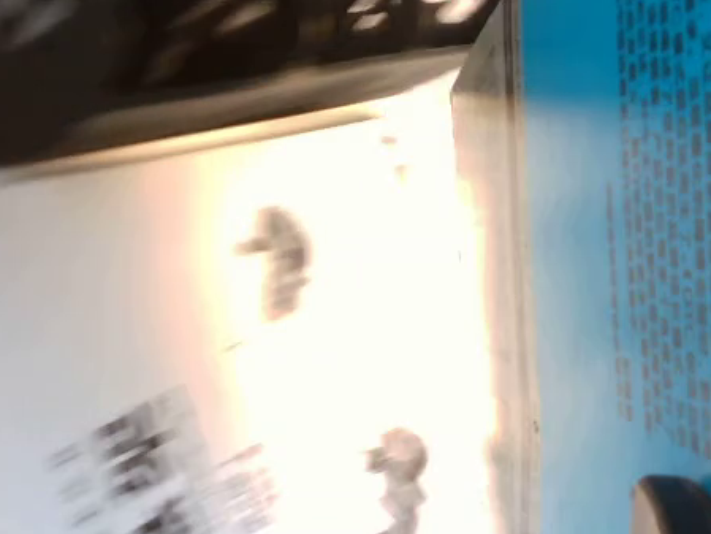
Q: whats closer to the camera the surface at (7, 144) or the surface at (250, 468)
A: the surface at (7, 144)
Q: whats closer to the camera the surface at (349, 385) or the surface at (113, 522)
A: the surface at (113, 522)
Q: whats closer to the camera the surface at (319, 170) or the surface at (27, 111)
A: the surface at (27, 111)
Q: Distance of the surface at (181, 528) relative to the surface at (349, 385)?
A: 9.8 centimetres
